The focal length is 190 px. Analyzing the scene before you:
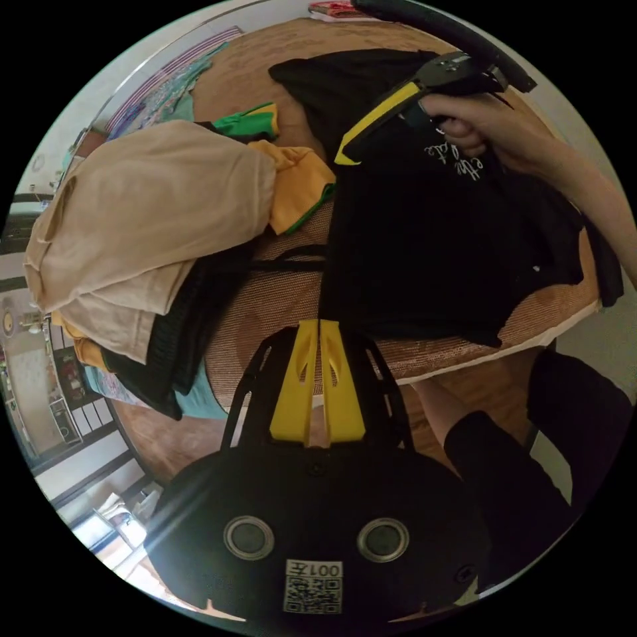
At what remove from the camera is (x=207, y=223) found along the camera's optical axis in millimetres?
167

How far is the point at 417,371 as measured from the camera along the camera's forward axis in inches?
9.12

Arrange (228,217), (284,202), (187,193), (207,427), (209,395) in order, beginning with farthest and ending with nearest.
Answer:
(207,427) → (209,395) → (284,202) → (228,217) → (187,193)

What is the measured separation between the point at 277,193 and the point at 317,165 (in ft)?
0.286

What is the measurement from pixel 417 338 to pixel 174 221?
0.312m

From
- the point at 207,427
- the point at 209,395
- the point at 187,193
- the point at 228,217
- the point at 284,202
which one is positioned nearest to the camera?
the point at 187,193

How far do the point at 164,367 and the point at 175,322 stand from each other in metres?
0.092

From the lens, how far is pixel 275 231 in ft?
0.832

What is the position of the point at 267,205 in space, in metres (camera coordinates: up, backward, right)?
(0.162, -0.217, -0.075)

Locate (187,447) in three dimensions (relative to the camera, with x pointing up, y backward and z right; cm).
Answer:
(-132.3, -143.9, -147.1)

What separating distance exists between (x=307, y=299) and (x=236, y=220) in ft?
0.460

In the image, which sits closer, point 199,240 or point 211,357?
point 199,240

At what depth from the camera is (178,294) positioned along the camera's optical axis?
192 millimetres

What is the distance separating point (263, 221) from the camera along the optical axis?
0.749 feet

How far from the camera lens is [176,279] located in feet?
0.528

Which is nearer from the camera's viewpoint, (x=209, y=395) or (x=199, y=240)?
(x=199, y=240)

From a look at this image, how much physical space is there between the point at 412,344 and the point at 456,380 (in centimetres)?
103.0

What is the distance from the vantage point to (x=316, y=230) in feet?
0.858

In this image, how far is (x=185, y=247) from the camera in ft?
0.517

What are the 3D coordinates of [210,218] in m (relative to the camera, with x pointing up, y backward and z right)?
(0.119, -0.168, -0.127)

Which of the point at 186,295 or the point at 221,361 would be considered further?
the point at 221,361

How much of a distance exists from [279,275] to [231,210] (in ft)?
0.384

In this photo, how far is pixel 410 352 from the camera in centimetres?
22.8
